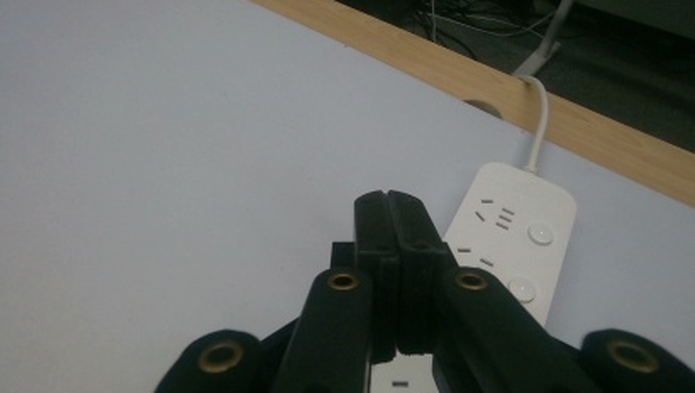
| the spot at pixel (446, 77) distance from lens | 394 mm. |
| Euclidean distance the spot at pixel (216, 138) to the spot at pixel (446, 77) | 245 mm. |
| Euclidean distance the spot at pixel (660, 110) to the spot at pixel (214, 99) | 1797 mm. |
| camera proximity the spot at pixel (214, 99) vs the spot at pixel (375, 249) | The spot at pixel (375, 249). |
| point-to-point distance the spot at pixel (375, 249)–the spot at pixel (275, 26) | 400 mm. |
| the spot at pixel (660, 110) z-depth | 1469 mm. |
